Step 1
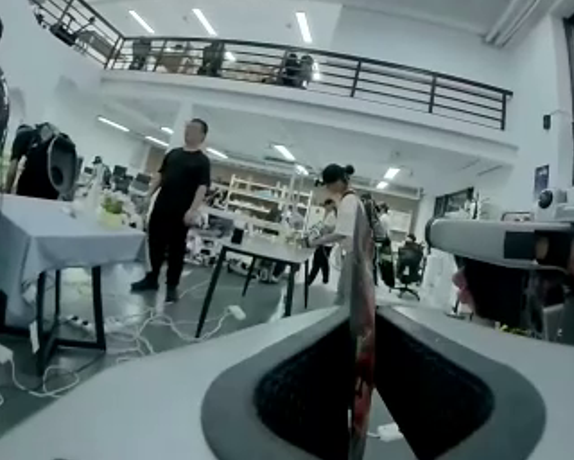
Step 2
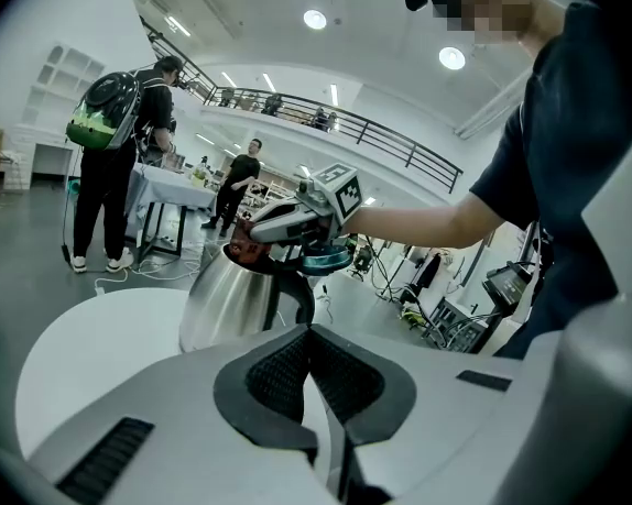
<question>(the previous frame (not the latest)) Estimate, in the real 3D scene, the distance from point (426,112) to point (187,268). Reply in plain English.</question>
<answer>A straight line from point (426,112) to point (187,268) would be 4.67 meters long.</answer>
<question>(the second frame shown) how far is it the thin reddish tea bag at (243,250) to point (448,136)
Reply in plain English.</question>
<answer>The direct distance between the thin reddish tea bag at (243,250) and point (448,136) works out to 6.26 meters.</answer>
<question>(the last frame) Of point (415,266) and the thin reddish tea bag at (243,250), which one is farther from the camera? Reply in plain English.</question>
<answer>Comparing point (415,266) and the thin reddish tea bag at (243,250), the more distant object is point (415,266).</answer>
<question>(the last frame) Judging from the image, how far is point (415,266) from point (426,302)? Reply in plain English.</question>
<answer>As the crow flies, point (415,266) to point (426,302) is 0.93 meters.</answer>
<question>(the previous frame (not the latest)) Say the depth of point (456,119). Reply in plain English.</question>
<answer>The depth of point (456,119) is 3.69 meters.</answer>
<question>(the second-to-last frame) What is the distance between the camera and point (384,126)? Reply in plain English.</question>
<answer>Point (384,126) appears at a camera distance of 4.06 meters.</answer>
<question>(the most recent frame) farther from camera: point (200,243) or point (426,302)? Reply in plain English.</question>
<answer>Of point (200,243) and point (426,302), the one with the larger depth is point (426,302).</answer>
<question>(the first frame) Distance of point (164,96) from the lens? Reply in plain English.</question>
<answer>From where the picture was taken, point (164,96) is about 5.02 meters away.</answer>
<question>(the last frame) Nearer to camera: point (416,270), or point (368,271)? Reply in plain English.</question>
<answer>Looking at point (416,270) and point (368,271), what sits nearer the lens is point (416,270).</answer>
